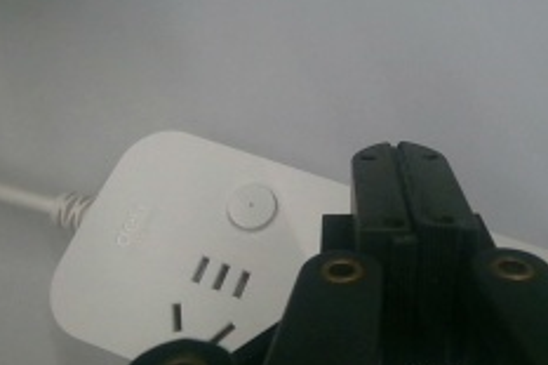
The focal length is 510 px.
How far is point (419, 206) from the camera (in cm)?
8.0
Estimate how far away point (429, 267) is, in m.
0.07
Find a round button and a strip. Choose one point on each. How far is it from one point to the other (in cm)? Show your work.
Round button: at (252, 208), depth ~ 15.6 cm
Strip: at (182, 250), depth ~ 15.2 cm
Offset across the image ~ 2.4 cm
Depth offset = 15.6 - 15.2 = 0.4 cm
Straight-line distance = sqrt(offset across the image**2 + depth offset**2) = sqrt(2.4**2 + 0.4**2) = 2.4 cm
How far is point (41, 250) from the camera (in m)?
0.18
